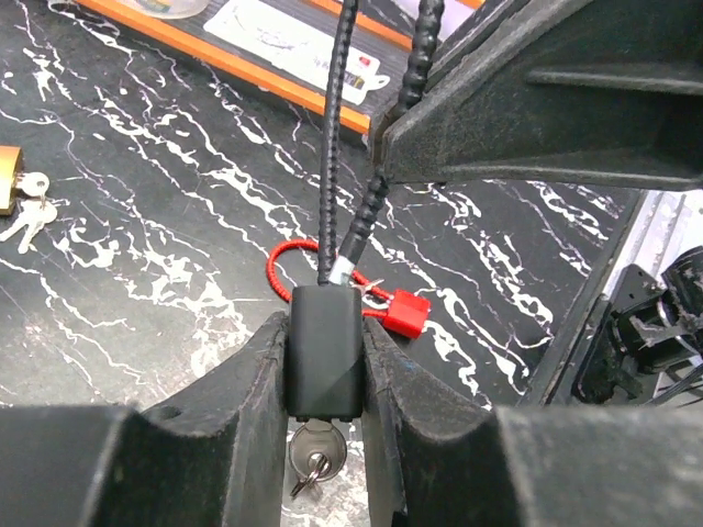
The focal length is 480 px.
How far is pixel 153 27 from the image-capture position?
444mm

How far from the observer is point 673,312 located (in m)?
0.420

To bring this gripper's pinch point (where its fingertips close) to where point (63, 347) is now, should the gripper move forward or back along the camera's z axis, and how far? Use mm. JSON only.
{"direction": "forward", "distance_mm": 154}

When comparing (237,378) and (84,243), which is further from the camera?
(84,243)

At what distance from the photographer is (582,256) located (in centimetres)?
53.0

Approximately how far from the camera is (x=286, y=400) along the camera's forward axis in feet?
0.380

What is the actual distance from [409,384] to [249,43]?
48.1 centimetres

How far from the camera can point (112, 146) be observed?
0.392 metres

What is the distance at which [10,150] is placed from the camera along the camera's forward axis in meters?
0.342

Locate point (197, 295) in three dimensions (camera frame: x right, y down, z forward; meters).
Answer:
(-0.117, 0.024, 0.353)

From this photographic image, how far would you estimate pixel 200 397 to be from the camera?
0.082 metres

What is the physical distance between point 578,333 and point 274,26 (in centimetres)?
44.5

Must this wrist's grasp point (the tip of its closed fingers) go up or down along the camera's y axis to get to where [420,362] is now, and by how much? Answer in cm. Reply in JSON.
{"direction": "down", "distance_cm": 6.3}

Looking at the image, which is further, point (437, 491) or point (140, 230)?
point (140, 230)

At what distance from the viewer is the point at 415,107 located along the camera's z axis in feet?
0.343

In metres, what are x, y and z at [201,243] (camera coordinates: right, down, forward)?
(-0.120, -0.016, 0.376)

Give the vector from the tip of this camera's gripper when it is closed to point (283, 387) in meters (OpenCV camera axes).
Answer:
(-0.008, 0.011, -0.032)

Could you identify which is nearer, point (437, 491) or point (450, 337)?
point (437, 491)

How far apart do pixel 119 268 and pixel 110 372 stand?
79 mm

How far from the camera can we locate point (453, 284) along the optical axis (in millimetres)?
446

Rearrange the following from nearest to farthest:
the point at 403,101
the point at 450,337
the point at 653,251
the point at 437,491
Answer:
1. the point at 437,491
2. the point at 403,101
3. the point at 450,337
4. the point at 653,251

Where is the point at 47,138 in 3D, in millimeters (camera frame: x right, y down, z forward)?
(-247, -102, 374)

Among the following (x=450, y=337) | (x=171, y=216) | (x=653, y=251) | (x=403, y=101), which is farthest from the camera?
(x=653, y=251)

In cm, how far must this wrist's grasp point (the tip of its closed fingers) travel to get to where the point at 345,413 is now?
3.9

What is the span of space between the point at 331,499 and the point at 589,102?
0.957ft

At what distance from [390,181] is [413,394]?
49 mm

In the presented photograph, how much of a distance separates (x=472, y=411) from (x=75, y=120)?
0.429 meters
